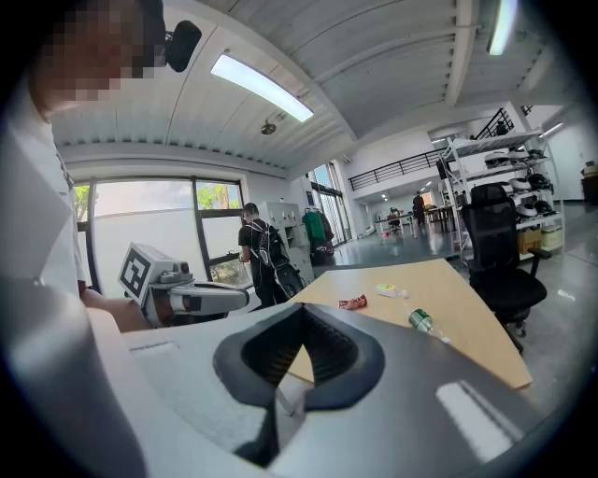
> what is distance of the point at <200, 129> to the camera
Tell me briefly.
Close to 1.36 m.
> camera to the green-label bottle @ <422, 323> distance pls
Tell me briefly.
Looks like 0.32 m.
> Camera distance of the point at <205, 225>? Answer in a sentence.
The camera is 2.14 m from the point at <205, 225>.
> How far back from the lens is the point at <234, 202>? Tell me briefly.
2.61 m from the camera.
